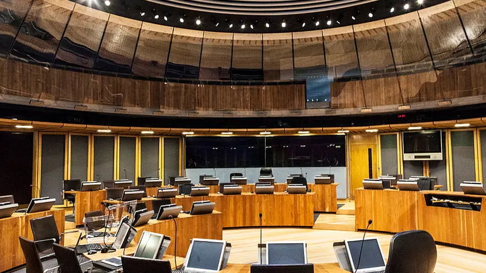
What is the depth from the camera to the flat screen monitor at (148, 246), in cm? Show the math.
Opposite edges: (153, 232), (144, 258)
True size across the line of sight ≈ 27.6 cm
Size in pixels = √((153 − 144)² + (258 − 232)²) = 28 px
Focal length ≈ 360 px
Distance from the camera = focal length × true size / size in pixels = 360 × 27.6 / 28 = 354.9 cm
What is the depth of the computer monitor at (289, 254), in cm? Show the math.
Opposite edges: (266, 254), (306, 253)
True size across the line of sight ≈ 37.8 cm
Size in pixels = √((306 − 266)² + (254 − 253)²) = 40 px
Distance from the camera = focal length × true size / size in pixels = 360 × 37.8 / 40 = 340.2 cm
